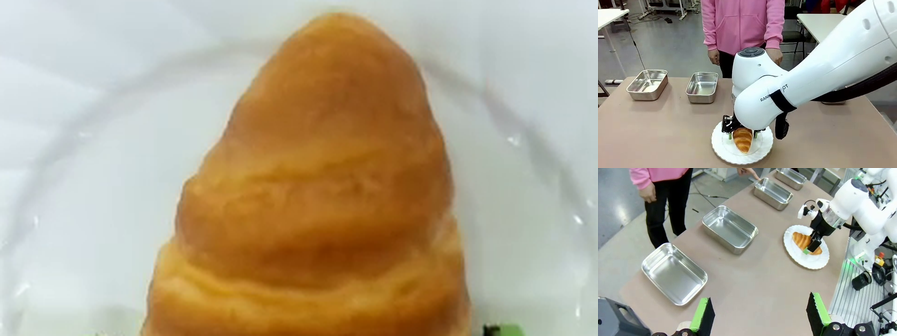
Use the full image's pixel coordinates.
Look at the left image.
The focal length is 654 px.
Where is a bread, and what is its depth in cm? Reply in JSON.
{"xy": [309, 302], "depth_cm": 10.2}
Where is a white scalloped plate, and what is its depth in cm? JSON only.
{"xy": [55, 85], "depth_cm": 11.9}
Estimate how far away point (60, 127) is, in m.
0.122
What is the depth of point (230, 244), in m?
0.106
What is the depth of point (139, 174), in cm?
12.5
